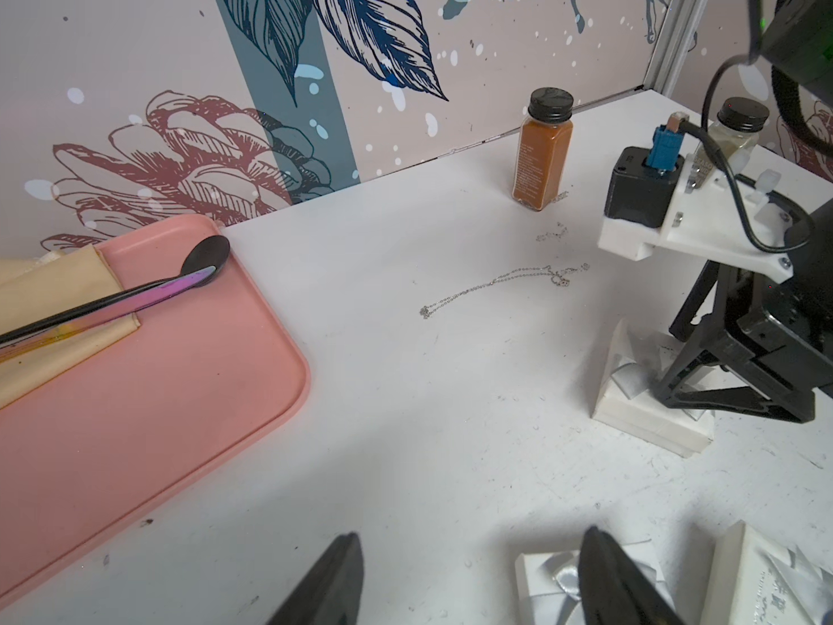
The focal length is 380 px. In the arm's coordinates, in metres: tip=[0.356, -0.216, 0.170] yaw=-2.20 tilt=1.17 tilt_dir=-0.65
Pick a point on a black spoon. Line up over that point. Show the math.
Black spoon: pixel (209, 253)
Where the gripper would land: (459, 620)
Gap right in the image ≈ -0.234 m
Gap up in the image ≈ 0.259 m
Image right, in the arm's axes = (cos(yaw), sin(yaw)) = (cos(-2.20), sin(-2.20)) = (-0.589, -0.808)
Image up, in the arm's axes = (-sin(yaw), cos(yaw)) = (0.808, -0.589)
Move = gap right × image right + gap up × image up = -0.234 × (-0.589, -0.808) + 0.259 × (0.808, -0.589) = (0.347, 0.037) m
Target = tip + move = (0.356, -0.216) + (0.347, 0.037) = (0.703, -0.179) m
Length of the move = √(0.347² + 0.037²) = 0.349 m
Lined up already (within 0.02 m)? 0.349 ≥ 0.02, so no
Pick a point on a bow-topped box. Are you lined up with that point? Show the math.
Bow-topped box: pixel (791, 624)
Where the gripper would land: (459, 620)
Gap right in the image ≈ 0.164 m
Gap up in the image ≈ -0.006 m
Image right, in the arm's axes = (cos(yaw), sin(yaw)) = (cos(-2.20), sin(-2.20)) = (-0.589, -0.808)
Image up, in the arm's axes = (-sin(yaw), cos(yaw)) = (0.808, -0.589)
Move = gap right × image right + gap up × image up = 0.164 × (-0.589, -0.808) + (-0.006) × (0.808, -0.589) = (-0.101, -0.129) m
Target = tip + move = (0.356, -0.216) + (-0.101, -0.129) = (0.255, -0.345) m
Length of the move = √((-0.101)² + (-0.129)²) = 0.164 m
Lined up (within 0.02 m)? 0.164 ≥ 0.02, so no
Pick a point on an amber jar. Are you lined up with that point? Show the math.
Amber jar: pixel (546, 128)
Where the gripper would land: (459, 620)
Gap right in the image ≈ 0.079 m
Gap up in the image ≈ 0.361 m
Image right, in the arm's axes = (cos(yaw), sin(yaw)) = (cos(-2.20), sin(-2.20)) = (-0.589, -0.808)
Image up, in the arm's axes = (-sin(yaw), cos(yaw)) = (0.808, -0.589)
Move = gap right × image right + gap up × image up = 0.079 × (-0.589, -0.808) + 0.361 × (0.808, -0.589) = (0.245, -0.276) m
Target = tip + move = (0.356, -0.216) + (0.245, -0.276) = (0.601, -0.492) m
Length of the move = √(0.245² + (-0.276)²) = 0.369 m
Lined up (within 0.02 m)? 0.369 ≥ 0.02, so no
